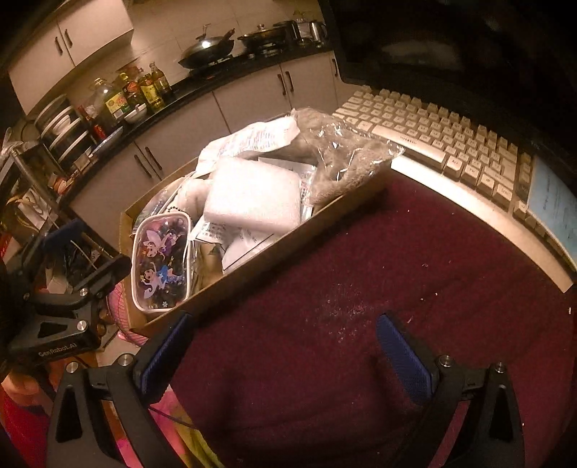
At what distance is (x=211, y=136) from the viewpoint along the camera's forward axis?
87.1cm

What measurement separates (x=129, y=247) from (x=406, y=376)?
299 millimetres

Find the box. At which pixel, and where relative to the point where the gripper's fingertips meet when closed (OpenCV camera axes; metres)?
(252,263), offset (-0.026, -0.024, 0.044)

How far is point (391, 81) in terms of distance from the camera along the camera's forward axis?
0.257 meters

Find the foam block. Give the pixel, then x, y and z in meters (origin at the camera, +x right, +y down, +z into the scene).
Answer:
(252, 194), at (-0.028, -0.046, 0.190)

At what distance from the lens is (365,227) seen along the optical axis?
205 mm

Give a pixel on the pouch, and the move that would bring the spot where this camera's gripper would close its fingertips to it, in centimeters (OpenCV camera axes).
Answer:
(159,263), offset (-11.9, -2.2, 5.5)

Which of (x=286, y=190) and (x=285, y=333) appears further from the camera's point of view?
(x=286, y=190)

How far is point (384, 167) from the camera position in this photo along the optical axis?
174 mm

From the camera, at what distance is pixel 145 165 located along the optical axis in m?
0.738

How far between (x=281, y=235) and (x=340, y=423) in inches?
6.34

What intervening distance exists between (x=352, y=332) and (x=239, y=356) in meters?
0.092

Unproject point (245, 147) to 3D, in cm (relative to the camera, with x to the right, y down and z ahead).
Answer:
(-4.5, -11.3, 23.0)

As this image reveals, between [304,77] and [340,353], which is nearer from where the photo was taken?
[340,353]

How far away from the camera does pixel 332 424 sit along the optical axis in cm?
11.8

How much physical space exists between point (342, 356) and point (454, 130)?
32.1 centimetres

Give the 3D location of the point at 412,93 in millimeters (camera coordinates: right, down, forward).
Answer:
(205, -249, 246)

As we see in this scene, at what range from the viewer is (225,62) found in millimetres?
893

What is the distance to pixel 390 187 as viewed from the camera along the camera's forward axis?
0.226m

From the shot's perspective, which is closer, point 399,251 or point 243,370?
point 243,370
